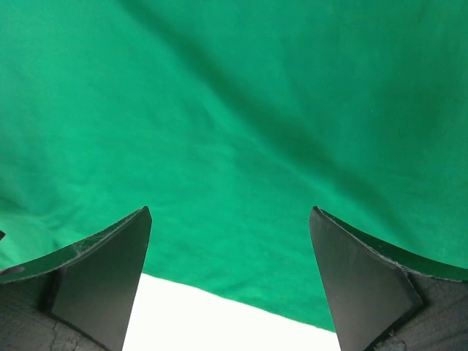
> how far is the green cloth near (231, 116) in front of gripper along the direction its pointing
approximately 66 mm
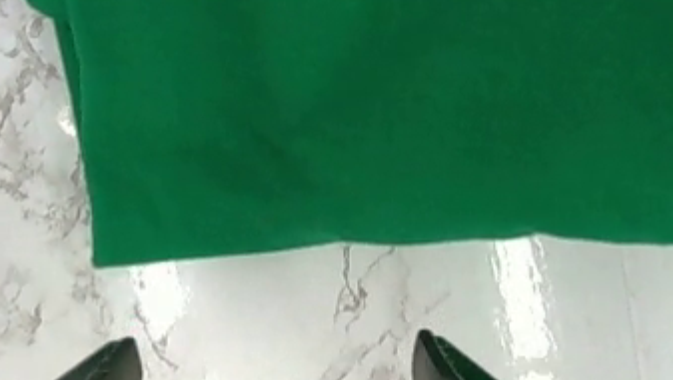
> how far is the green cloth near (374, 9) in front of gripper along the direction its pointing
approximately 93 mm
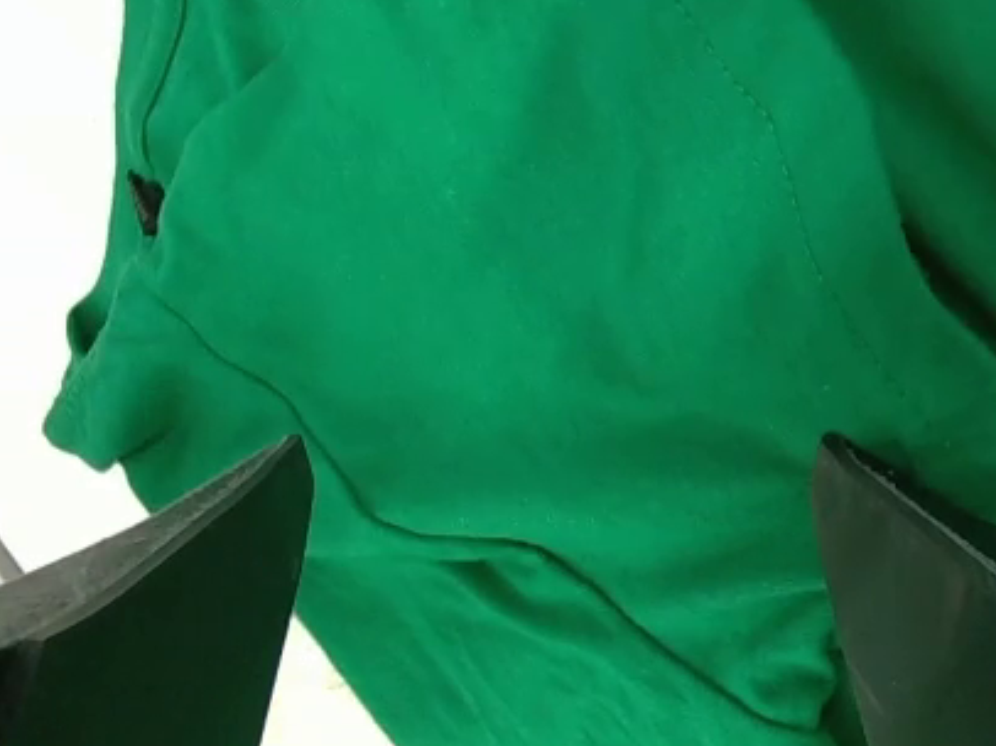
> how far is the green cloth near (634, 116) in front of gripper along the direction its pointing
approximately 43 mm
